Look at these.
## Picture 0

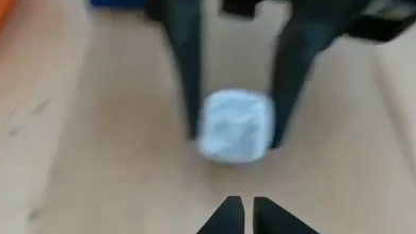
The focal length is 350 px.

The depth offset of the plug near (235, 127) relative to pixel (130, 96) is -0.056 m.
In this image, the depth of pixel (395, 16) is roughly 0.180 m.
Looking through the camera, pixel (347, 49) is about 0.240 m away.
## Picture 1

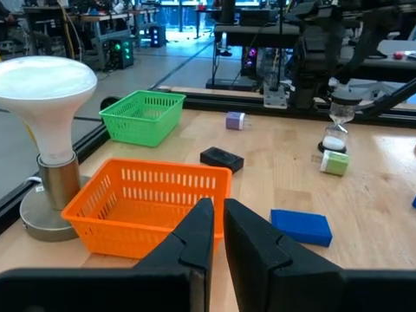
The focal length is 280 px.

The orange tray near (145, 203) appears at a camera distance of 0.347 m.
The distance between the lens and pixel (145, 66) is 3.855 m.
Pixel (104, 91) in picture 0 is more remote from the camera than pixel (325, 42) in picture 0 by 0.049 m.
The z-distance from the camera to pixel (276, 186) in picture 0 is 0.168 m.
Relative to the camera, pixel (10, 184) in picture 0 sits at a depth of 0.158 m.
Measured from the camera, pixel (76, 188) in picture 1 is 0.304 m away.
